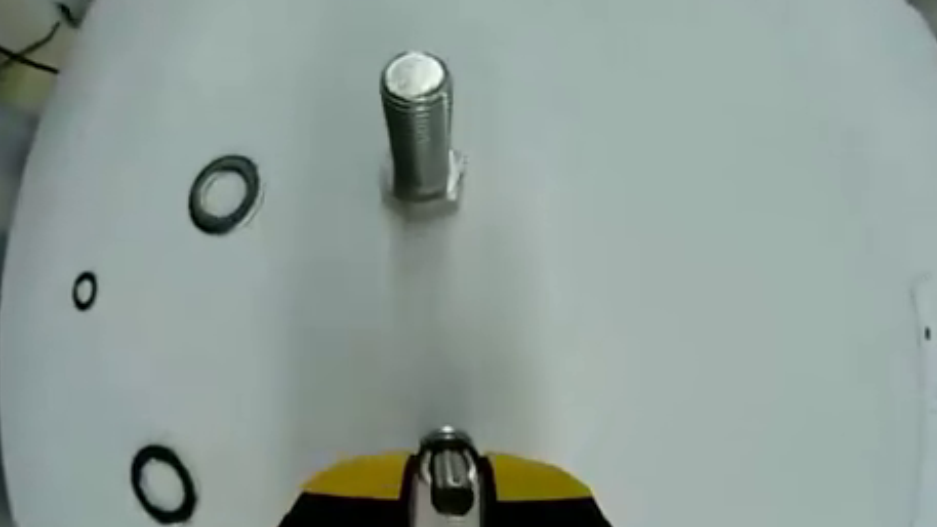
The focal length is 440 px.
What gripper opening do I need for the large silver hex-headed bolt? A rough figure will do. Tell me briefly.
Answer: Close to 18 mm.
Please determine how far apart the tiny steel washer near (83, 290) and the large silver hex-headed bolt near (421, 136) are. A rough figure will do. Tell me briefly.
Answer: Roughly 171 mm in a straight line.
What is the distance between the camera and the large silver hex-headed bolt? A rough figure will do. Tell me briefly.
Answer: 115 mm or so.
